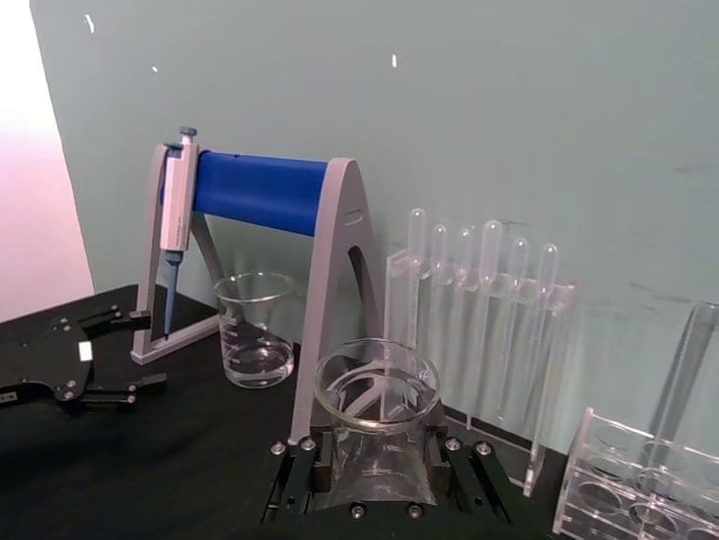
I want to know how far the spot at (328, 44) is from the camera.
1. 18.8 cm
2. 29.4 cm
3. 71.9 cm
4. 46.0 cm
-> 4.
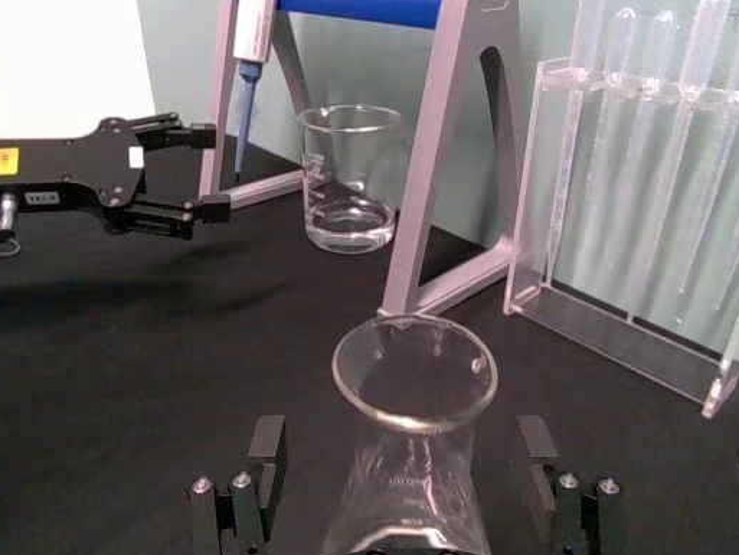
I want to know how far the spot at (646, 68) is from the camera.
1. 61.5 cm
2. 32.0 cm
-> 2.
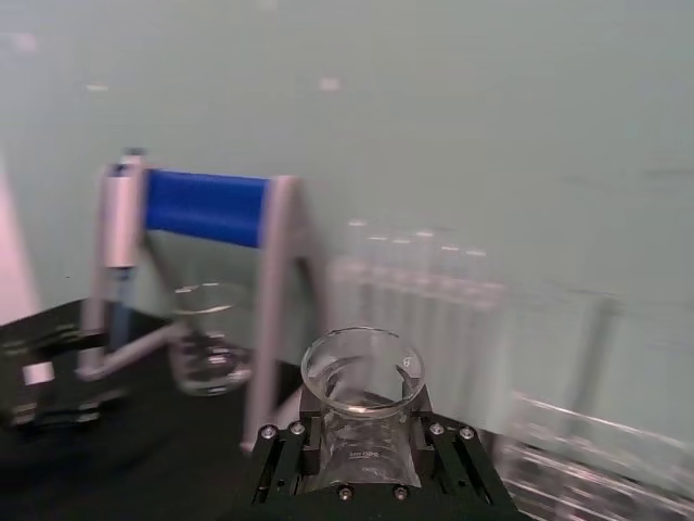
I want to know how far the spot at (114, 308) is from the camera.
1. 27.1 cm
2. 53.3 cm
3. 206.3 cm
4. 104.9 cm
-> 2.
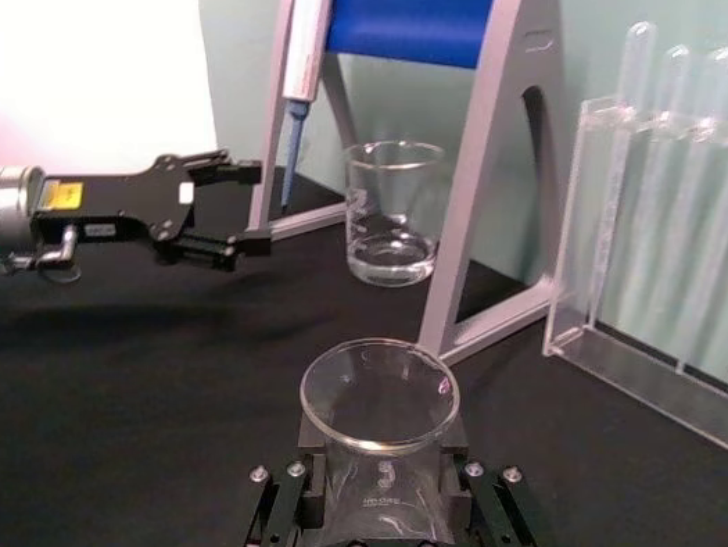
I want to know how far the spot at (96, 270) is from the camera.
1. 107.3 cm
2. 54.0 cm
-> 2.
